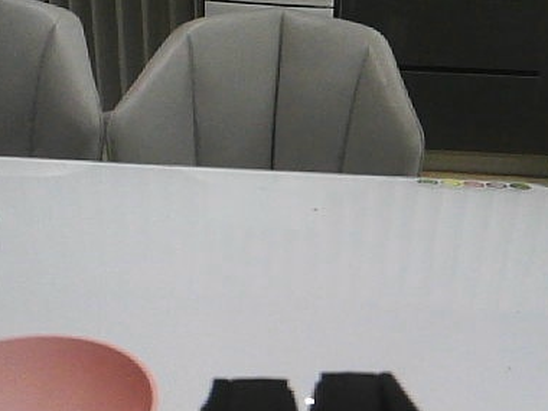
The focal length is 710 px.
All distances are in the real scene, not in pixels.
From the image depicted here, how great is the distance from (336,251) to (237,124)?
0.550m

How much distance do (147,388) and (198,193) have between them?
45.5 centimetres

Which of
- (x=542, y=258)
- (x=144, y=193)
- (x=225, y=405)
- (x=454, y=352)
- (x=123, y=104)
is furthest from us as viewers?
(x=123, y=104)

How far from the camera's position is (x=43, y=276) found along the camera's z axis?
0.596 meters

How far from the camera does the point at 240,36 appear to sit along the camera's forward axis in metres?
1.173

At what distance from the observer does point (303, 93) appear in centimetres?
116.1

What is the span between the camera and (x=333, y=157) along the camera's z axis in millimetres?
1146

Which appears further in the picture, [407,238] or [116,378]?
[407,238]

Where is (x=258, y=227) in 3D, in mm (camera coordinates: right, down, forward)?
(-15, 22, 716)

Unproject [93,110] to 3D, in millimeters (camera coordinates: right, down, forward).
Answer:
(-273, -143, 1088)

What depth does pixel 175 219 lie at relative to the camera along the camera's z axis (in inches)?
28.53

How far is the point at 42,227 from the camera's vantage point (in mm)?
696

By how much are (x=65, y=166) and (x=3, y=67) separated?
1.283 ft

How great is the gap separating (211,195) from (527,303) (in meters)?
0.364

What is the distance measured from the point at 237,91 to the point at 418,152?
0.321 meters

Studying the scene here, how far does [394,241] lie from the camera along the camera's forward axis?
0.694 meters

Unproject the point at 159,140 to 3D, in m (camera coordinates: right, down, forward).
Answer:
(-0.179, -0.101, 1.116)

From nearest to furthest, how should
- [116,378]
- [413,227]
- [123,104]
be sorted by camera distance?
[116,378], [413,227], [123,104]

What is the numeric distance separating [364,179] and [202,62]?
415 mm

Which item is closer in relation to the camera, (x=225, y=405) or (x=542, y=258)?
(x=225, y=405)

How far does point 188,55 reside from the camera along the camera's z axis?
3.789ft

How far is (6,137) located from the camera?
1179 millimetres

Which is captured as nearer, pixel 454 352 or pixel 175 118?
pixel 454 352
